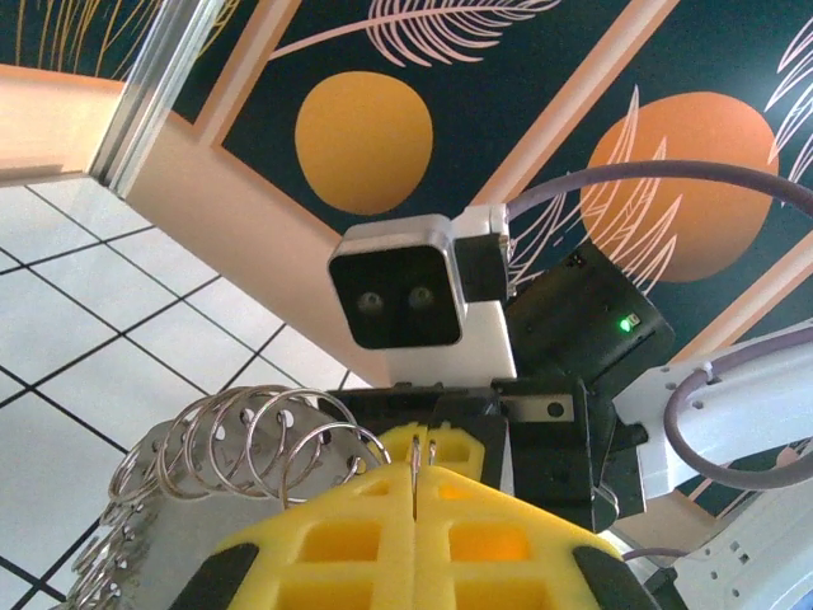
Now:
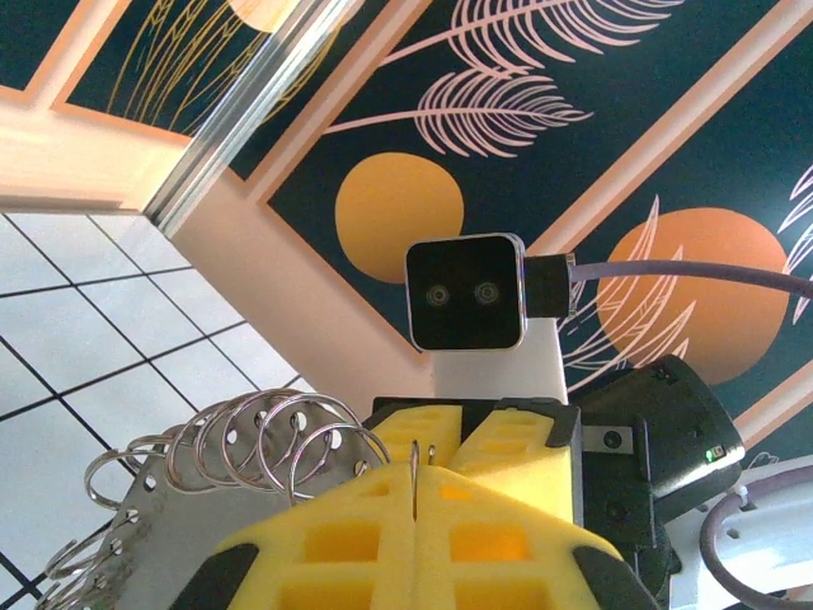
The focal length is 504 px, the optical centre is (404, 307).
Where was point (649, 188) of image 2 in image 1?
[628, 79]
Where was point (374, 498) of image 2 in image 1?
on the gripper
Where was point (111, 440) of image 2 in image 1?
[98, 424]
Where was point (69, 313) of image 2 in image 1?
[26, 297]
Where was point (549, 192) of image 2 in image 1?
[521, 96]
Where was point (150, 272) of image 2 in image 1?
[108, 239]
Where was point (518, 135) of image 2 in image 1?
[482, 35]
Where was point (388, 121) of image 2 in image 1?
[338, 36]
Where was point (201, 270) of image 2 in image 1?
[163, 228]
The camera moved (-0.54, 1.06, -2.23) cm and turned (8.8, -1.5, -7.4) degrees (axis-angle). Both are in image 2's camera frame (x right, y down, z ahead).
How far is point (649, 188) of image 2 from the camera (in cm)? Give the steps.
Match in image 1: (628, 79)
Lens distortion: small
Without the rotation = (628, 79) rotated by (-8.8, 1.5, 7.4) degrees = (654, 194)
Disparity in y = 194 − 188 = 6 px, too small to triangulate
Depth ≈ 62.5 cm
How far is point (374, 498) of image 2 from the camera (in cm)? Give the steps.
Match in image 1: it moves with the camera, so can't triangulate
Depth ≈ 7.8 cm
